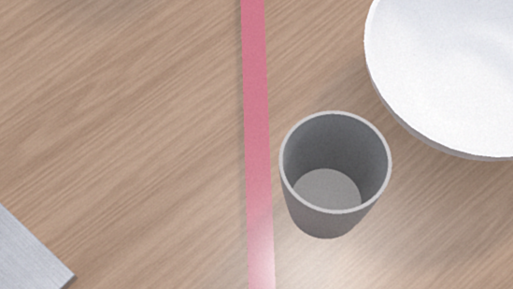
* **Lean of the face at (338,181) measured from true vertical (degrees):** 90°
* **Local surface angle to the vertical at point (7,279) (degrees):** 90°
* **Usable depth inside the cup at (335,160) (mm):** 57 millimeters
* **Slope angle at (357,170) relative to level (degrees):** 82°
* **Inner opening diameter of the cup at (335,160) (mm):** 55 millimeters
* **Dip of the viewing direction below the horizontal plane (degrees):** 64°
